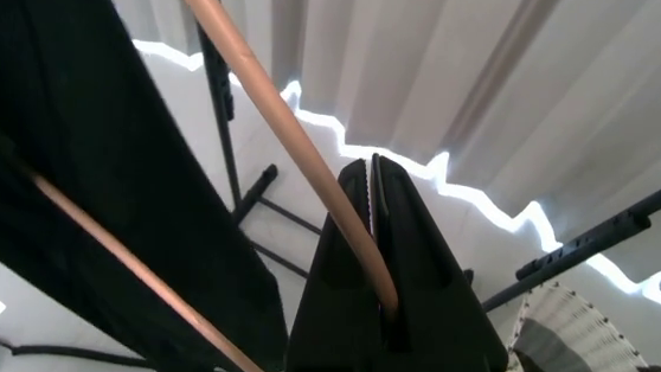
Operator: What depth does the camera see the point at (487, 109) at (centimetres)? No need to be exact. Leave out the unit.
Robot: 99
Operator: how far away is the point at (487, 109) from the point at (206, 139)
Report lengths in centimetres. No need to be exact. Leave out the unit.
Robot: 93
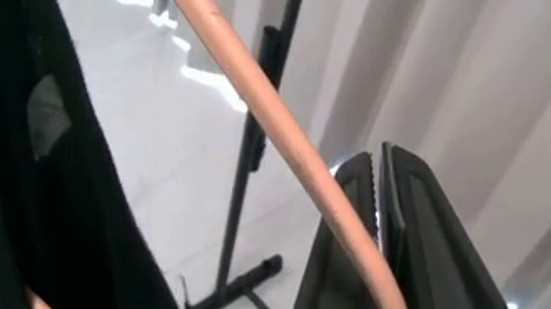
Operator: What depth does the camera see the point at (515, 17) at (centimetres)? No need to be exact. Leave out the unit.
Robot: 93
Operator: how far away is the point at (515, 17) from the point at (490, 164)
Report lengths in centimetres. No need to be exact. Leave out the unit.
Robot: 30
